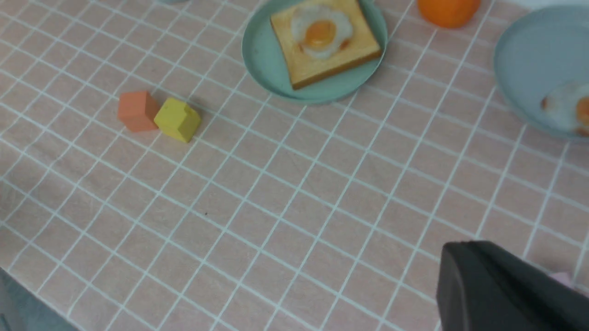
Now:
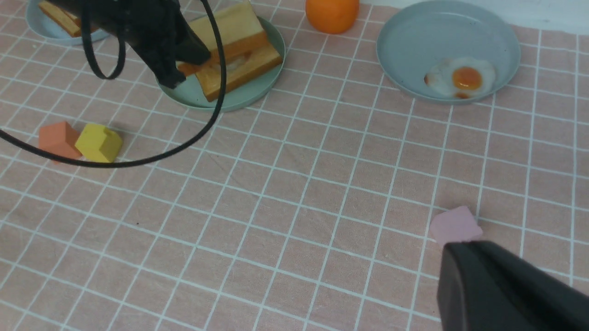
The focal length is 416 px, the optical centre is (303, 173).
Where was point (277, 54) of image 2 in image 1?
[377, 46]
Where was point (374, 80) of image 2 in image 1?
[482, 92]
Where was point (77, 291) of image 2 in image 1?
[139, 273]
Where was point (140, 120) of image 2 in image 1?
[220, 99]
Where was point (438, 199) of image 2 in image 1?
[532, 253]
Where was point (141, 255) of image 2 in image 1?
[206, 249]
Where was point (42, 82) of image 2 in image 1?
[126, 38]
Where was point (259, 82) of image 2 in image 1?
[350, 76]
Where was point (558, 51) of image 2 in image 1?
out of view
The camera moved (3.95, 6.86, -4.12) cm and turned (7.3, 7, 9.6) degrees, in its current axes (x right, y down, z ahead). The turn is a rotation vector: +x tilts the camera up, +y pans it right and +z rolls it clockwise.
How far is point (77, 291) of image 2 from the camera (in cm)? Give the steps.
In image 1: (139, 273)
Lens distortion: small
Corrected for the turn = (139, 273) rotated by (-7.3, -7, -9.6) degrees = (94, 372)
Parallax in y = 372 - 291 = 81 px
Pixels from centre = 372 - 173 = 199 px
Depth = (focal length · move down - pixels from centre · move ahead) / parallax = (416 · 6.86 - 199 · (-4.12)) / 81 = (2853.76 - (-819.88)) / 81 = 3673.64 / 81 = 45.4 cm
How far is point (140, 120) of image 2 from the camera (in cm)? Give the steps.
In image 1: (220, 99)
Lens distortion: small
Corrected for the turn = (220, 99) rotated by (-7.3, -7, -9.6) degrees = (160, 170)
Parallax in y = 170 - 120 = 50 px
Pixels from centre = 170 - 173 = -3 px
Depth = (focal length · move down - pixels from centre · move ahead) / parallax = (416 · 6.86 - (-3) · (-4.12)) / 50 = (2853.76 - 12.36) / 50 = 2841.4 / 50 = 56.8 cm
